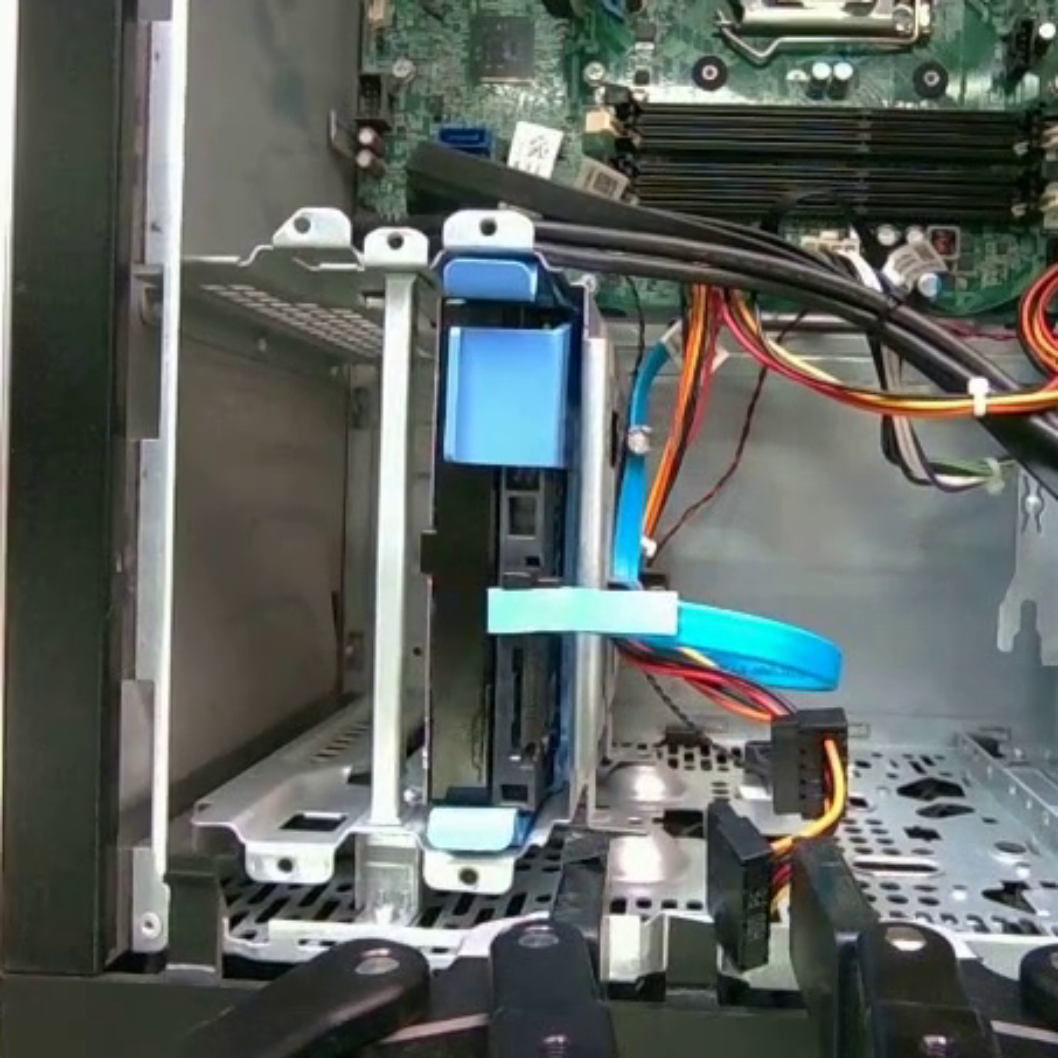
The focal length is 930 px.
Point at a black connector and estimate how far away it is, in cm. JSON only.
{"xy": [736, 884], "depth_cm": 15.9}
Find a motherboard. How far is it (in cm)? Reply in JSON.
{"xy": [804, 87], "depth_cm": 31.3}
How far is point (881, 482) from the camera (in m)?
0.331
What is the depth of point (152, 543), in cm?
16.9
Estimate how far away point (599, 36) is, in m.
0.314
